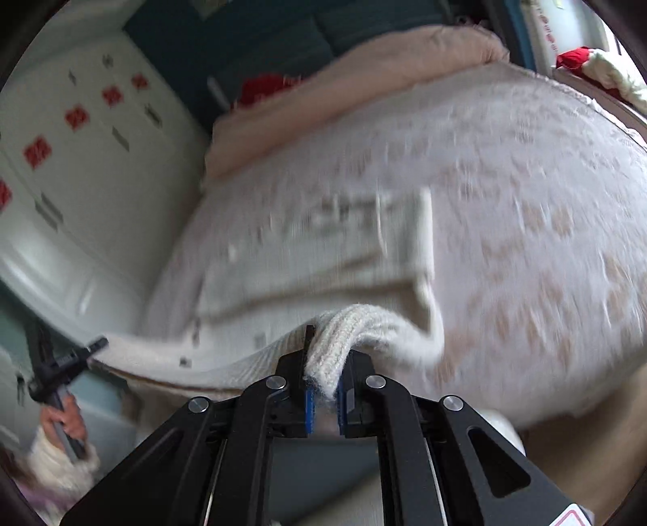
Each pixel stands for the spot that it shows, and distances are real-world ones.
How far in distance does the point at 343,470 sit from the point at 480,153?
636 mm

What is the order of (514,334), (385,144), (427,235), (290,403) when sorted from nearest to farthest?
(290,403)
(514,334)
(427,235)
(385,144)

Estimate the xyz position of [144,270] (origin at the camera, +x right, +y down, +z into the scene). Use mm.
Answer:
(-1165, -2, 1314)

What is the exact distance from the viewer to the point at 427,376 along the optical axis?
279mm

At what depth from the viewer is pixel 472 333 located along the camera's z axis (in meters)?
0.283

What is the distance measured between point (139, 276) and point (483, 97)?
1.953 m

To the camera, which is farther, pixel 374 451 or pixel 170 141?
pixel 170 141

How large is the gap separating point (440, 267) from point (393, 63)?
1.098m

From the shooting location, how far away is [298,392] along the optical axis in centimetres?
7.7

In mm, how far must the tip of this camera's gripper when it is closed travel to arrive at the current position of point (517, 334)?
281

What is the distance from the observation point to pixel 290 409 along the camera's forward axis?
0.228 ft

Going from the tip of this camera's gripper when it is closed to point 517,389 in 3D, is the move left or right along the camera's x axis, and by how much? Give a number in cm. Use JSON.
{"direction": "right", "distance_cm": 23.2}

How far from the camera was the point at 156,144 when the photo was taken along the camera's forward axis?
149.5 cm

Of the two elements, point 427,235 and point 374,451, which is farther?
point 427,235

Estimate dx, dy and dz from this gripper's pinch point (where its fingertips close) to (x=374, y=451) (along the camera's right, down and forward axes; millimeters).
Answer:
(68, 215, 147)

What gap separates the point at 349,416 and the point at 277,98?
1270 millimetres

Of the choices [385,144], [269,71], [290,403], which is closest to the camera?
[290,403]

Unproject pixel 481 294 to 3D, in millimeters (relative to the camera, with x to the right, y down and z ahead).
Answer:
(224, 34, 305)

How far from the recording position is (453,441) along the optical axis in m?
0.048

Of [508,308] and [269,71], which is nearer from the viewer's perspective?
[508,308]

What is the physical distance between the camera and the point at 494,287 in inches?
11.74

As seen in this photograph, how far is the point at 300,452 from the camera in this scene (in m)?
0.317

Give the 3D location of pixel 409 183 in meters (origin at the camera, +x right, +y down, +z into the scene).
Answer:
(0.174, -0.180, 0.470)

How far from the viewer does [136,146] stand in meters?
1.309

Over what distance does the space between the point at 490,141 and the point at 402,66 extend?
0.784m

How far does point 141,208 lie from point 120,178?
286 millimetres

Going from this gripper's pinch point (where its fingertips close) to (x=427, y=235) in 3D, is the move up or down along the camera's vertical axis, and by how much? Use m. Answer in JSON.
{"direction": "up", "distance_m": 0.092}
